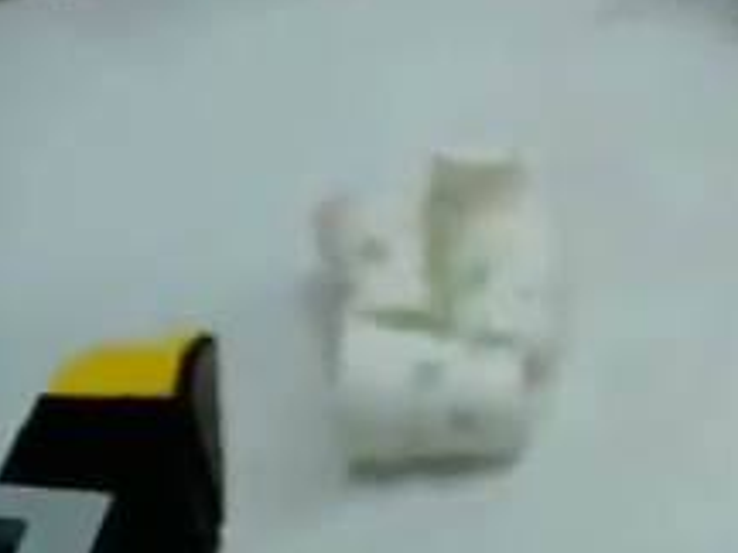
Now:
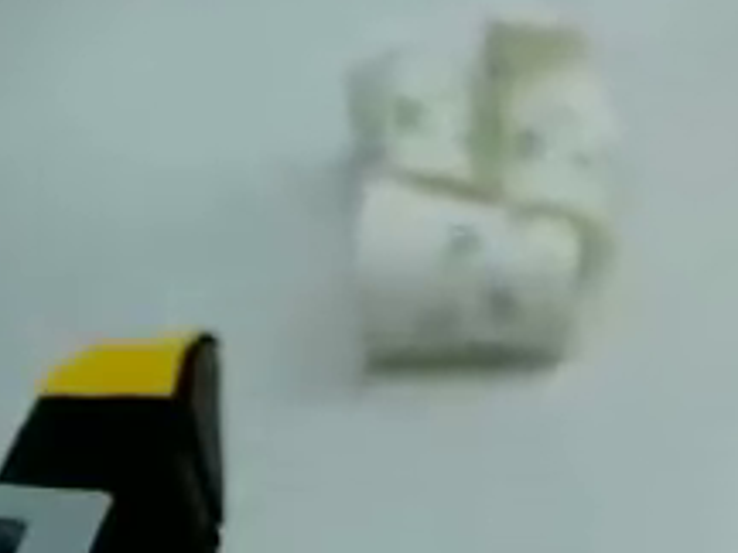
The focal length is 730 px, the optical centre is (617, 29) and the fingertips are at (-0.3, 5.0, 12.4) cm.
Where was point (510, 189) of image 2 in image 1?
[464, 319]
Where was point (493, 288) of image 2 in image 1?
[455, 409]
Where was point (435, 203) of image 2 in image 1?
[400, 335]
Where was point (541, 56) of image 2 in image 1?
[486, 191]
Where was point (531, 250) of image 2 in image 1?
[486, 375]
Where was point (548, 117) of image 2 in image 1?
[494, 249]
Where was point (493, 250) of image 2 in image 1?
[453, 378]
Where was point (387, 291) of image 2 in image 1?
[363, 413]
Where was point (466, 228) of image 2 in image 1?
[428, 362]
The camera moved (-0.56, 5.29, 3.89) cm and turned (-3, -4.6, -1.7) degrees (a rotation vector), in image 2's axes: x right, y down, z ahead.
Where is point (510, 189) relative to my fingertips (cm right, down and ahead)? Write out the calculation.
Same point in image 1: (464, 319)
Lens distortion: too large to triangulate
Depth by eye ≈ 30.8 cm
Right of the camera ≈ -4.6 cm
Down from the camera ≈ 6.9 cm
Offset = (right, down, depth) - fingertips = (-4.6, 6.9, 30.8) - (-0.3, 5.0, 12.4) = (-4.3, 1.9, 18.4) cm
Would closing now pinch that exact spot? no
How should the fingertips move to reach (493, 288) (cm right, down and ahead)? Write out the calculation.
Same point in image 1: (455, 409)
Lens distortion: too large to triangulate
Depth by eye ≈ 25.5 cm
Right of the camera ≈ -4.6 cm
Down from the camera ≈ 9.6 cm
Offset = (right, down, depth) - fingertips = (-4.6, 9.6, 25.5) - (-0.3, 5.0, 12.4) = (-4.3, 4.6, 13.1) cm
Would closing now pinch that exact spot? no
